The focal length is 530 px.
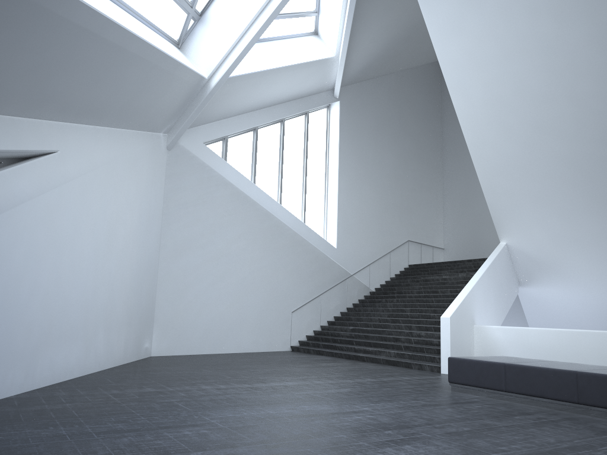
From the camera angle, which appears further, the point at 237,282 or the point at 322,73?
the point at 322,73

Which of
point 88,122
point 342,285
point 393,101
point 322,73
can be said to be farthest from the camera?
point 393,101

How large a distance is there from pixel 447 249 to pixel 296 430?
854 inches

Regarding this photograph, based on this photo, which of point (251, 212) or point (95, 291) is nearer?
point (95, 291)

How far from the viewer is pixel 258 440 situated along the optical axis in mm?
5053

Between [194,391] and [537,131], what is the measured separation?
9787 mm

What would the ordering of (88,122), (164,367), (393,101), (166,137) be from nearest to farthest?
(88,122) < (164,367) < (166,137) < (393,101)

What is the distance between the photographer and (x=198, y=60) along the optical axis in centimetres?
1308

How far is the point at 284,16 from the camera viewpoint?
50.4 ft

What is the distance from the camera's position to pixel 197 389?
8189mm

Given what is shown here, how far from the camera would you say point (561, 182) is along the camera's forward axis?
43.3 ft

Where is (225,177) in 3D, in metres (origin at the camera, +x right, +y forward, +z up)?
(-2.38, 16.02, 1.53)

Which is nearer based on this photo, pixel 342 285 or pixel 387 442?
pixel 387 442

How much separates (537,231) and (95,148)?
12.2m

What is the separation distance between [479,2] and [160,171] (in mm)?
8656

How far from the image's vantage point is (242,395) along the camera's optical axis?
25.4 ft

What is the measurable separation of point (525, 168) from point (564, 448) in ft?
32.6

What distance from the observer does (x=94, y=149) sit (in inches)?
383

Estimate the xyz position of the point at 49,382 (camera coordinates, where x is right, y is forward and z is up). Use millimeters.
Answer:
(-3916, 8104, -2390)

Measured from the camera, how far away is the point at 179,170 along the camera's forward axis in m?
14.8

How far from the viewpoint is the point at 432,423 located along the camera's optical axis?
6.14m

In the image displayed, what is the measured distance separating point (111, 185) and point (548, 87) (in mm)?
9421

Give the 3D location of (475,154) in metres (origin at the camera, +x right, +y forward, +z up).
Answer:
(4.84, 14.77, 2.04)
